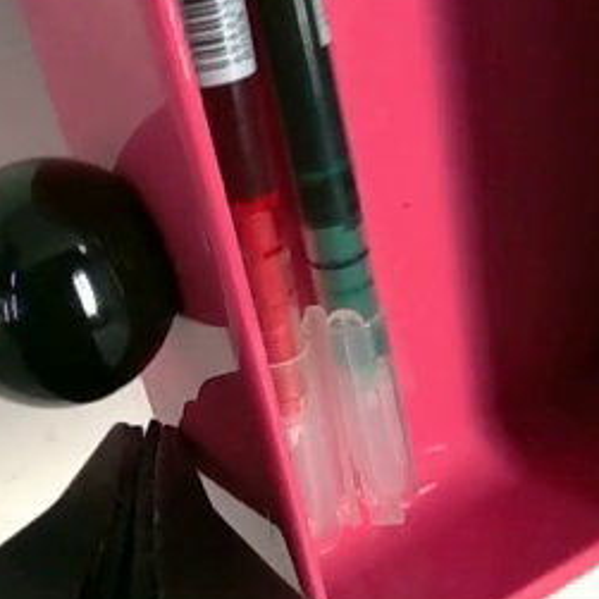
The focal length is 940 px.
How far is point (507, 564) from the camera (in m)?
0.165
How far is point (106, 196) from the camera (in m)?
0.117
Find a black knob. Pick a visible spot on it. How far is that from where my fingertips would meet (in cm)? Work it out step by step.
Where the fingertips would meet: pixel (144, 445), depth ~ 14.9 cm
Black knob: pixel (48, 278), depth ~ 11.1 cm
Ahead = object depth - fingertip depth = 11.1 - 14.9 = -3.8 cm
Right of the fingertips ~ -1.0 cm
Down from the fingertips ~ -2.4 cm
Straight-line distance = sqrt(ahead**2 + right**2 + down**2) = sqrt((-3.8)**2 + (-1.0)**2 + (-2.4)**2) = 4.6 cm
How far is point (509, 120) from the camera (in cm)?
17.0
